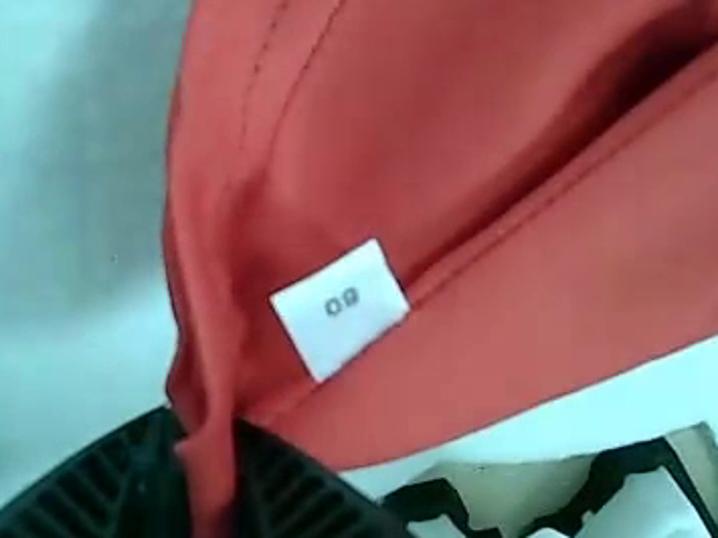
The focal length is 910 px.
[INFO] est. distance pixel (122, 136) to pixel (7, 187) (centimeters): 2.0
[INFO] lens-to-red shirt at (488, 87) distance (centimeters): 14.5
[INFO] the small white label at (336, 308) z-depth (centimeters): 15.2
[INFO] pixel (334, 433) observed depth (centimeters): 16.5
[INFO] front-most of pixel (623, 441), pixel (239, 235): pixel (239, 235)
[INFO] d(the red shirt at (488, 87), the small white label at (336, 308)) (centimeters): 4.2
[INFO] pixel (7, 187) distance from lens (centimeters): 13.7
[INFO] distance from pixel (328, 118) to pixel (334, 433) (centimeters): 5.9
